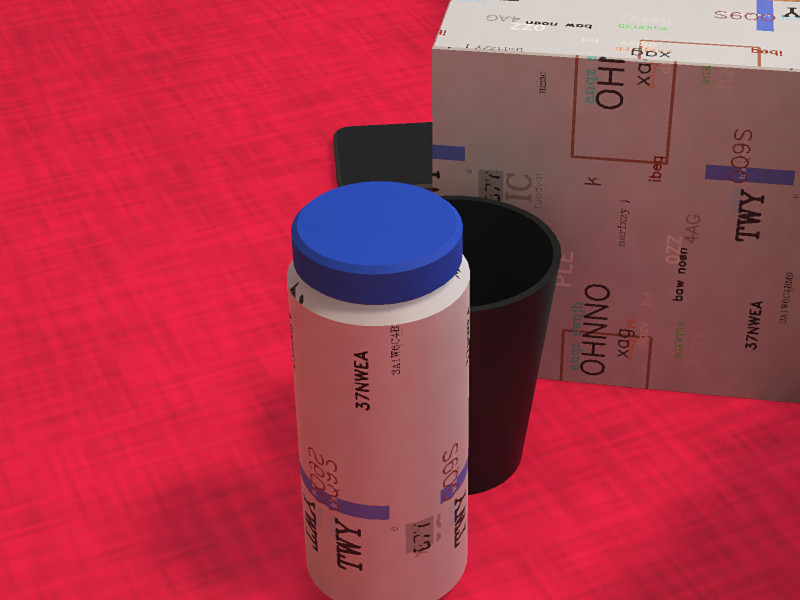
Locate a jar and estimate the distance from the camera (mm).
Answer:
(381, 390), 519 mm

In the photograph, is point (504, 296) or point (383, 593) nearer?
point (383, 593)

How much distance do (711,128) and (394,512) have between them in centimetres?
19.7

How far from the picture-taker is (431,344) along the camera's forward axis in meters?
0.52

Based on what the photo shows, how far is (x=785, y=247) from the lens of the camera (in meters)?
0.64

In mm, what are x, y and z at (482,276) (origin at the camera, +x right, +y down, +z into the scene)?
(34, -10, 648)

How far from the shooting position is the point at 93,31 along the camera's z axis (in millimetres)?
1003

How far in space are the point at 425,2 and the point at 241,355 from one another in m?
0.39

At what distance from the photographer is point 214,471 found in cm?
65.2

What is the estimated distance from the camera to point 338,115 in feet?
2.97

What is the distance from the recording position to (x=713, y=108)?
2.003 ft

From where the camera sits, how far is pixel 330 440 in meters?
0.54

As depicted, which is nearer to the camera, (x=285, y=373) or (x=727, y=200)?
(x=727, y=200)

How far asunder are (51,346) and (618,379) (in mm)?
256

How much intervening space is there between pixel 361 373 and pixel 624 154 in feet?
0.56

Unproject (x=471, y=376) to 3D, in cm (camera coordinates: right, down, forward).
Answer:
(2.7, 2.8, 59.3)

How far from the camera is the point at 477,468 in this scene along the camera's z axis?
628mm

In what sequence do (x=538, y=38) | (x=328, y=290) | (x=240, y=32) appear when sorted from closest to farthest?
(x=328, y=290) < (x=538, y=38) < (x=240, y=32)
